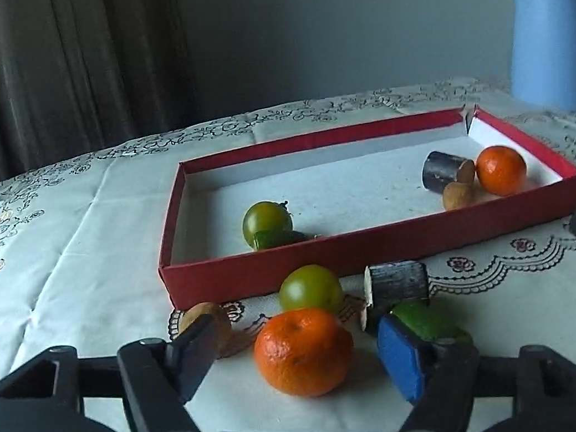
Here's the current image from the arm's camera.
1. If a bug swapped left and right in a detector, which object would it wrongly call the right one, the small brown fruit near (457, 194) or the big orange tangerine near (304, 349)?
The big orange tangerine.
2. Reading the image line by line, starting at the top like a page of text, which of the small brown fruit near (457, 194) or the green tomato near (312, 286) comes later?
The green tomato.
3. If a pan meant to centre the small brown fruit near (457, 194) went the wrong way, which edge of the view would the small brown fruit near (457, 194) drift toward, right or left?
Right.
